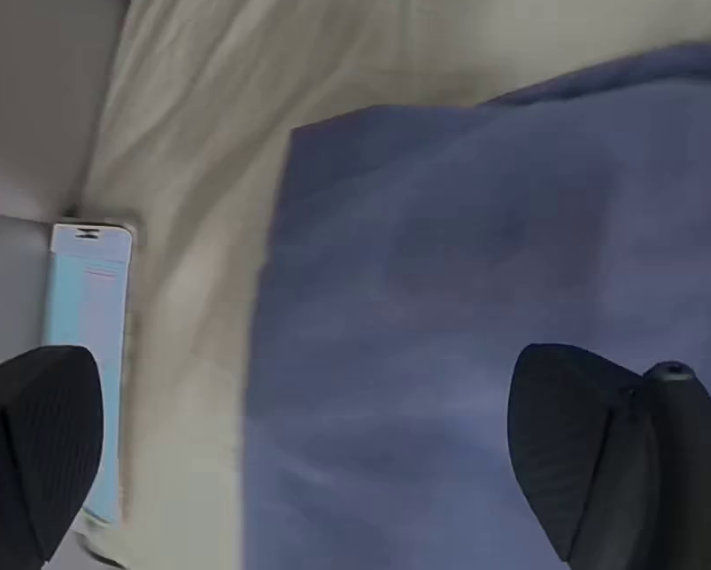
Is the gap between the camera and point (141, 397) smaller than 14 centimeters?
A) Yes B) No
B
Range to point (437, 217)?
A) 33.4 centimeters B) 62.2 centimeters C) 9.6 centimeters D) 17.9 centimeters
D
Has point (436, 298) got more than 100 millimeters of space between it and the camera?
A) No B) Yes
B
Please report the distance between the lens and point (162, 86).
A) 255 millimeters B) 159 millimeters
A
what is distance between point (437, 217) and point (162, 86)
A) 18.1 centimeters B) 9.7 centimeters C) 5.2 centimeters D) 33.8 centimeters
A
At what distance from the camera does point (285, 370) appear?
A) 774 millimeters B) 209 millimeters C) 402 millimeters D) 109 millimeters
B
